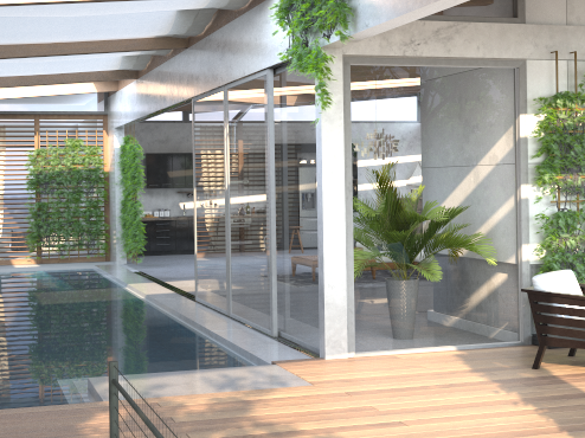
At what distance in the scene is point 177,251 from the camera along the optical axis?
930 inches

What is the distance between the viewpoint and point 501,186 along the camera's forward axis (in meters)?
9.70

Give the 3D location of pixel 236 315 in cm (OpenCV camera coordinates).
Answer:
(-65, 111, 1210)

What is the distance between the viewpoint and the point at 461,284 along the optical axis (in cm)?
960

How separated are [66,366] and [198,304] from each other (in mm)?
4276

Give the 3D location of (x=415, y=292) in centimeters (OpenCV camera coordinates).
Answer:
(110, 66, 946)

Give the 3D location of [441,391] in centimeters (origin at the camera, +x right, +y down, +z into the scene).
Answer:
(108, 125, 770)

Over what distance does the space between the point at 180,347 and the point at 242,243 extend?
169 centimetres

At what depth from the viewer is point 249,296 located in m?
11.6

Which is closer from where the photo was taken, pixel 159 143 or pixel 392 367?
pixel 392 367

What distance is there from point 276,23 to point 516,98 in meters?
2.34

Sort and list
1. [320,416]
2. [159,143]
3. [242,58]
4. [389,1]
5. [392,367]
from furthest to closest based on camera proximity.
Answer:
[159,143] → [242,58] → [392,367] → [389,1] → [320,416]

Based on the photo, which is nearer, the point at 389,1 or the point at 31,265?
the point at 389,1

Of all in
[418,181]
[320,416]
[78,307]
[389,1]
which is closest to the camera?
[320,416]

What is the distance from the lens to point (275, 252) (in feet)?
35.0

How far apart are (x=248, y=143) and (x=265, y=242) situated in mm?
1220

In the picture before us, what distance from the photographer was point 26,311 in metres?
13.8

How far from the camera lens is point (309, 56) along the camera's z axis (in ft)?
29.2

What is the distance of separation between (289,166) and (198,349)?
2017 mm

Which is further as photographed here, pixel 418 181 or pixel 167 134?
pixel 167 134

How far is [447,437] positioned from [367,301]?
307 centimetres

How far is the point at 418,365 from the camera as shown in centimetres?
882

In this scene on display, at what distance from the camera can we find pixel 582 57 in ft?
32.4
